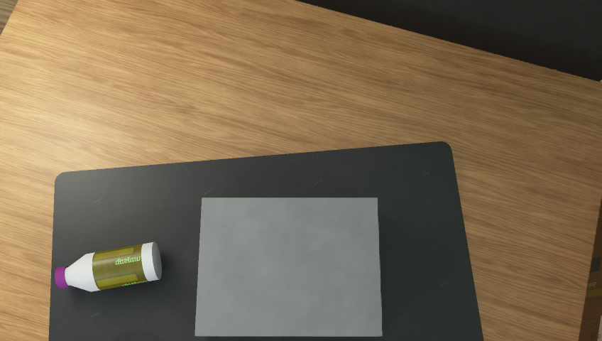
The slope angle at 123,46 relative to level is 0 degrees.
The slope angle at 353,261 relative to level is 0 degrees.
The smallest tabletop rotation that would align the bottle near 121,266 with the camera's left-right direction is 10 degrees.
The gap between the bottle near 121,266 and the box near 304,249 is 6.5 centimetres.
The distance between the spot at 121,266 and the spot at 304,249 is 25.8 centimetres.
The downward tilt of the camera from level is 74 degrees.
